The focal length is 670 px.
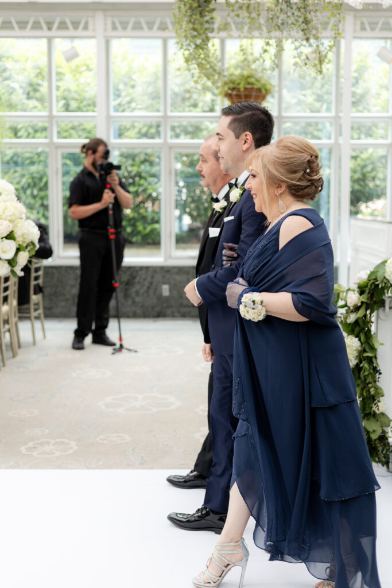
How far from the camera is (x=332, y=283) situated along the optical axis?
2.00 metres

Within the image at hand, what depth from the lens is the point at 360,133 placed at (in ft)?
28.8

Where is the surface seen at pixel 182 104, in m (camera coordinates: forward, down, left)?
(8.61, -2.44, 0.17)

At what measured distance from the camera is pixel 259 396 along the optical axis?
208 cm

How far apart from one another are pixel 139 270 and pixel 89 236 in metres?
2.14

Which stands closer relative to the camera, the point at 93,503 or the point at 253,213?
the point at 253,213

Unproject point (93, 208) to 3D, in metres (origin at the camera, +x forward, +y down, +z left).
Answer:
(6.28, -0.81, 0.97)

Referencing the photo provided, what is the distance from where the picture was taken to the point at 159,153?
28.4 feet

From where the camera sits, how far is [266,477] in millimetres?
2014

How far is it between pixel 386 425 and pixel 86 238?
3.90m

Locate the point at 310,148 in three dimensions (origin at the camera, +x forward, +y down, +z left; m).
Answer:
(2.00, -0.44, -0.34)

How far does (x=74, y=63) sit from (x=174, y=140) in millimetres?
1579

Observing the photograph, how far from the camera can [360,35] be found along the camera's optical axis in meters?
7.80

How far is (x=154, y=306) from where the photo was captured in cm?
847

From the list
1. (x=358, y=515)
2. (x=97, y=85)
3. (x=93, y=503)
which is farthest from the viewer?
(x=97, y=85)

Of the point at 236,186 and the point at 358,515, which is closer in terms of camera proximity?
the point at 358,515

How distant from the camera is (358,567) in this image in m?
1.93

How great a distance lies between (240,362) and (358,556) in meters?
0.66

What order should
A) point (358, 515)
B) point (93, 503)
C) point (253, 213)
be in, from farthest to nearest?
point (93, 503), point (253, 213), point (358, 515)

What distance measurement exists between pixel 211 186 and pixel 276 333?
1086mm

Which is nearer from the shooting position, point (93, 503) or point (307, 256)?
point (307, 256)

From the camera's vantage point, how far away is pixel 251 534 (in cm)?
265

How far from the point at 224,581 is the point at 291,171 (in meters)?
1.38
